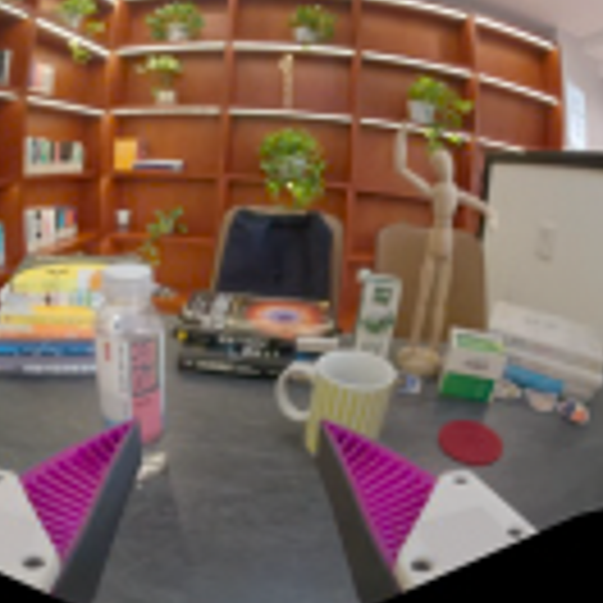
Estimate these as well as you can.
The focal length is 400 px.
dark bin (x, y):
dark bin not visible
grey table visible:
yes
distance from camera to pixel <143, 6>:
212 cm
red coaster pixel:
<472, 445>
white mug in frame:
yes
